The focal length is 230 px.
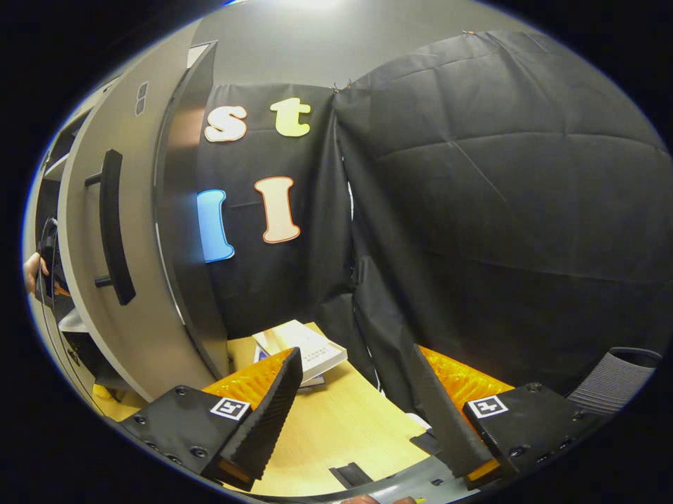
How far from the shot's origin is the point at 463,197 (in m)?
0.485

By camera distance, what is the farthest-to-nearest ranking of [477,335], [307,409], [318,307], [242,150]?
1. [318,307]
2. [242,150]
3. [477,335]
4. [307,409]

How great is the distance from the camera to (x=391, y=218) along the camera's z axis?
78.3 centimetres

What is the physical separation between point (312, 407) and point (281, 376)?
493 mm

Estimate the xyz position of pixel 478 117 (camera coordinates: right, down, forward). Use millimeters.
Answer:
(336, -380, 371)

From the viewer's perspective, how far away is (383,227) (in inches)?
32.67

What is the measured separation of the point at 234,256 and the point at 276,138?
604mm

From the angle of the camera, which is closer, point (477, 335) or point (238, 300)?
point (477, 335)

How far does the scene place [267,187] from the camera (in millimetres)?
872

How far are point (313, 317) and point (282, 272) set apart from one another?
30.8 centimetres

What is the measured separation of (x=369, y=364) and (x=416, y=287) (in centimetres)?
59.0

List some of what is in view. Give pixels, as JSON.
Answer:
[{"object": "table", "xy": [341, 427]}]

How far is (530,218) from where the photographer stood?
0.343 m

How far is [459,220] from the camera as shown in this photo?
51.6 cm

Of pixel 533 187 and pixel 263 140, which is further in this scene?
pixel 263 140

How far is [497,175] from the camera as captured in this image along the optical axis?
38.5 centimetres

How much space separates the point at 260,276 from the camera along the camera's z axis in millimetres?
895

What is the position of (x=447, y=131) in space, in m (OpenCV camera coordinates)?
(0.284, -0.368, 0.459)
